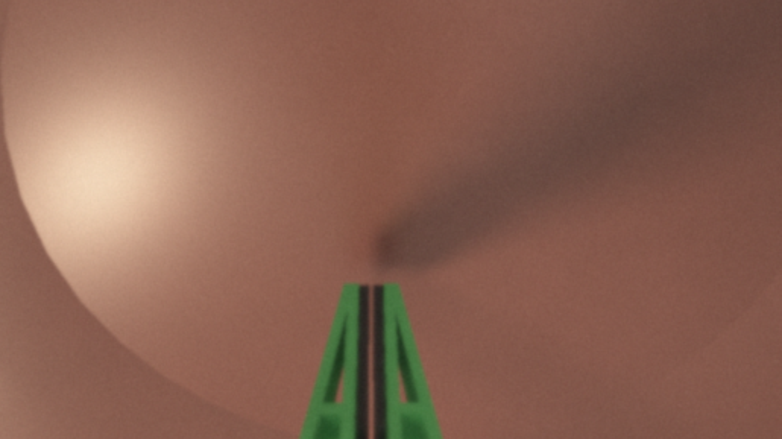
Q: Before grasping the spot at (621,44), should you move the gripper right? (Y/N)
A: Y
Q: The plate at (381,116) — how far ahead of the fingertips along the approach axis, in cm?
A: About 0.8 cm
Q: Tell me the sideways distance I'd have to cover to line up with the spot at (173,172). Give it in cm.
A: 3.6 cm left
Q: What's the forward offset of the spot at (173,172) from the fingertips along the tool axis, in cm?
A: About 0.9 cm
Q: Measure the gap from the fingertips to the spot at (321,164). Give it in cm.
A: About 2.8 cm
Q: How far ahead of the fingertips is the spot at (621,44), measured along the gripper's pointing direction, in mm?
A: About 8 mm
